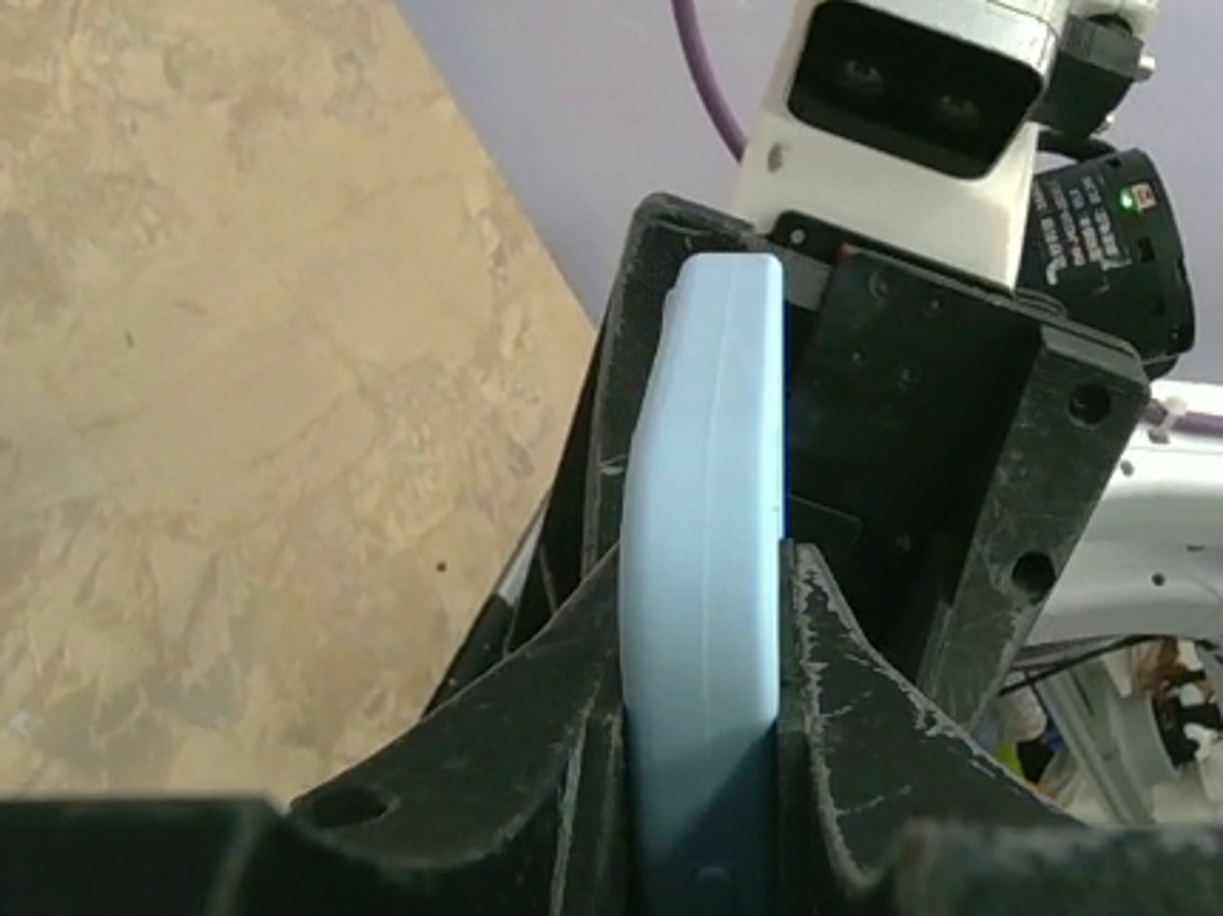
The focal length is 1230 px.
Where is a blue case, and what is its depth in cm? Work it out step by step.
Pixel: (703, 467)
Edge pixels: (621, 642), (777, 642)
Size in pixels = 777 - 621 = 156 px
True size ≈ 1.2 cm
Distance = focal length × true size / size in pixels = 1230 × 1.2 / 156 = 9.5 cm
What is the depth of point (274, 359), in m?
0.511
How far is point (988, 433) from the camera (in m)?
0.228
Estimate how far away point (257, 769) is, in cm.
43.0
